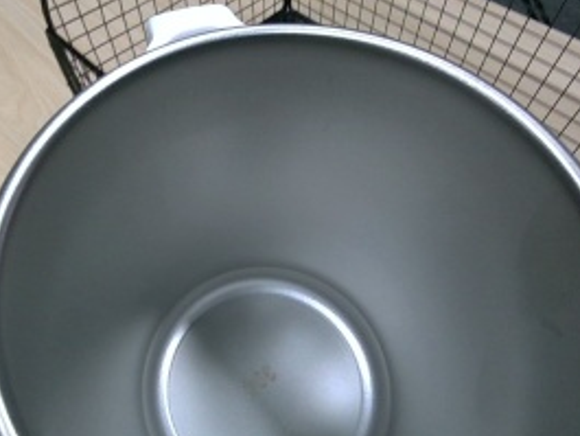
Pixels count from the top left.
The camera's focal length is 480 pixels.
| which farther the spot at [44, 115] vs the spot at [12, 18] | The spot at [12, 18] |
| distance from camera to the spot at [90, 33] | 408mm |
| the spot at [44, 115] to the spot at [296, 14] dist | 230mm |
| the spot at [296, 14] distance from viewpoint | 420mm |
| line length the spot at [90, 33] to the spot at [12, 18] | 87mm |
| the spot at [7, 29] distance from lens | 412mm |
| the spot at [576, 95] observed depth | 374mm |
